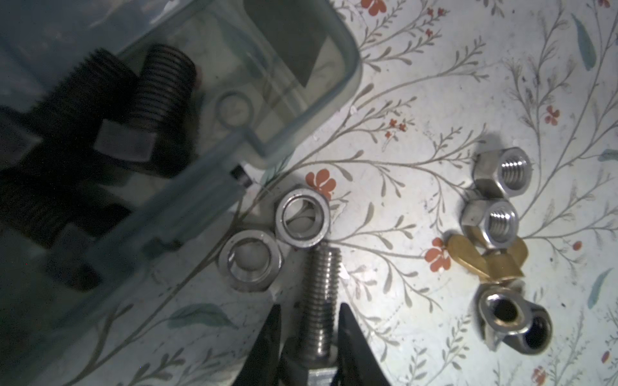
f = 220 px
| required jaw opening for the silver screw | 14 mm |
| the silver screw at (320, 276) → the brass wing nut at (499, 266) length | 91 mm |
